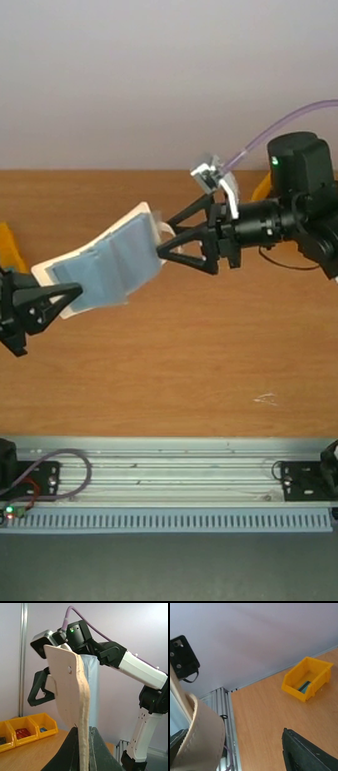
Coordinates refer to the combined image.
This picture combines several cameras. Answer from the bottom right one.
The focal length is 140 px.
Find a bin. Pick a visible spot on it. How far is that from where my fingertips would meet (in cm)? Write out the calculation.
Where the fingertips would meet: at (236, 736), depth ≈ 9.5 cm
Bin: at (305, 679), depth ≈ 62.6 cm
Ahead = object depth - fingertip depth = 62.6 - 9.5 = 53.1 cm
Right of the fingertips ≈ 31.7 cm
Down from the fingertips ≈ -6.8 cm
Straight-line distance = sqrt(ahead^2 + right^2 + down^2) = sqrt(53.1^2 + 31.7^2 + (-6.8)^2) = 62.2 cm
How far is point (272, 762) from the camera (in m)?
0.459
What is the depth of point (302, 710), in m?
0.537
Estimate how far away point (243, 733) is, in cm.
57.7
